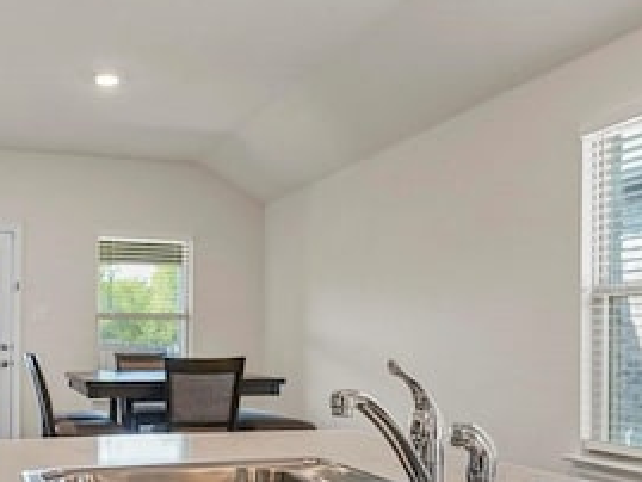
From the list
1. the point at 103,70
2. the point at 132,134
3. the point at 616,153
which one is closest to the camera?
the point at 616,153

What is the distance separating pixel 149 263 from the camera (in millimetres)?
5916

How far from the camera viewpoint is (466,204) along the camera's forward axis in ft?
13.4

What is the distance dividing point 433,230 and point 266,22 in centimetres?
152

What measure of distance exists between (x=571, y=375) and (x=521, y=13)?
5.04ft

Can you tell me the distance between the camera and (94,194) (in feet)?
18.7

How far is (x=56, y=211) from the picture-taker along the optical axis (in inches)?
217

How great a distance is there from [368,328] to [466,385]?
1.07 meters

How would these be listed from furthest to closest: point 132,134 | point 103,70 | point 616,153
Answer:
point 132,134
point 103,70
point 616,153

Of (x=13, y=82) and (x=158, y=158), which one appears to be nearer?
(x=13, y=82)

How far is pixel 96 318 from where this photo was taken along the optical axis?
5.53 metres

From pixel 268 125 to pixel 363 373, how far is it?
1.84 metres

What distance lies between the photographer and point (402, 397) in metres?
4.40

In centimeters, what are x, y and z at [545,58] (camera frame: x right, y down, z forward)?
(93, -77, 352)

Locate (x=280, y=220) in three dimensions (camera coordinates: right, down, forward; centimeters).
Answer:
(-38, -16, 620)

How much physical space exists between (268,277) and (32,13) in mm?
3458

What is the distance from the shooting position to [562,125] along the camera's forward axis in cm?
352

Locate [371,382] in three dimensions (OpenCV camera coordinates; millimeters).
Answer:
(304, 947, 4769)

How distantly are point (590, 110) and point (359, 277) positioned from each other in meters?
2.01

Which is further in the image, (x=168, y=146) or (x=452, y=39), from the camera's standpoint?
(x=168, y=146)

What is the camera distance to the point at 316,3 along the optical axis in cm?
347

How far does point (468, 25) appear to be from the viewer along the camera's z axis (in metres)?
3.47

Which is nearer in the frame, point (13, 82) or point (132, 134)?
point (13, 82)
